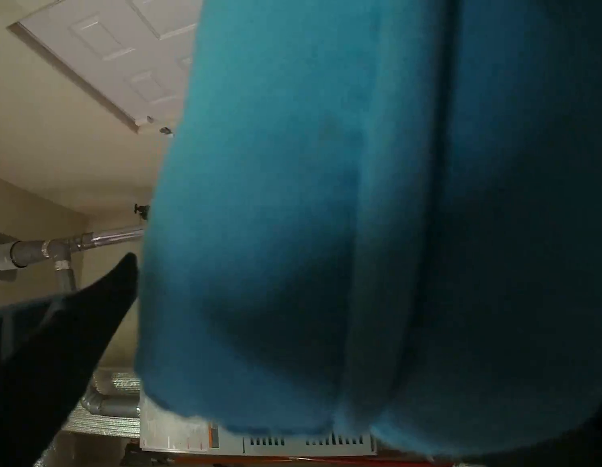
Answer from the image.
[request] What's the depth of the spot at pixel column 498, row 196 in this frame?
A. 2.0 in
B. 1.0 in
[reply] A
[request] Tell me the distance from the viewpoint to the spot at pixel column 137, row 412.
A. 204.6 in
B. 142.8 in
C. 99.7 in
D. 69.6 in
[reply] D
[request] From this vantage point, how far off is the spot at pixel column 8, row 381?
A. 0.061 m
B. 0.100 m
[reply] A
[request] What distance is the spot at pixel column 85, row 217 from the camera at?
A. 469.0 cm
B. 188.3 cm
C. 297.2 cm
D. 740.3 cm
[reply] C
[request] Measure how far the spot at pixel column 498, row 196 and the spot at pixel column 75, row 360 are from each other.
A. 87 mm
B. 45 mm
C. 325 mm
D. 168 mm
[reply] A
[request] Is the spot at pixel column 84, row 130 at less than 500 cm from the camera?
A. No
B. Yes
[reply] B
